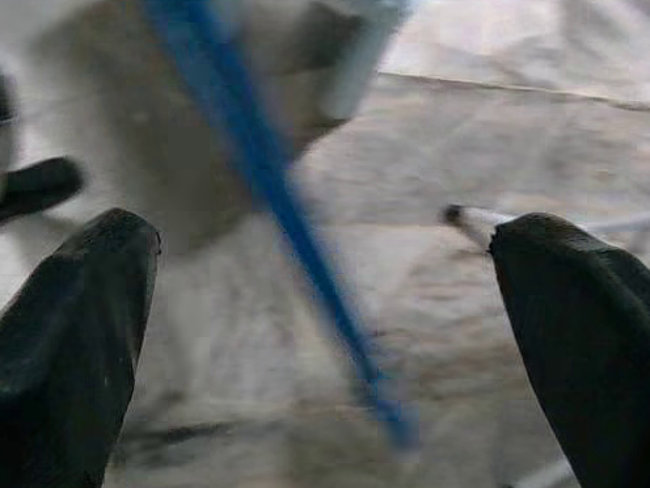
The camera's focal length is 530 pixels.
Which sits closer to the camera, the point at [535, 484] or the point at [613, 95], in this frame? The closer one is the point at [535, 484].
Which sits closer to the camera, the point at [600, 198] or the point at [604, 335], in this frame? The closer one is the point at [604, 335].
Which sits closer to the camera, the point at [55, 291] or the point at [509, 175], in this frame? The closer one is the point at [55, 291].
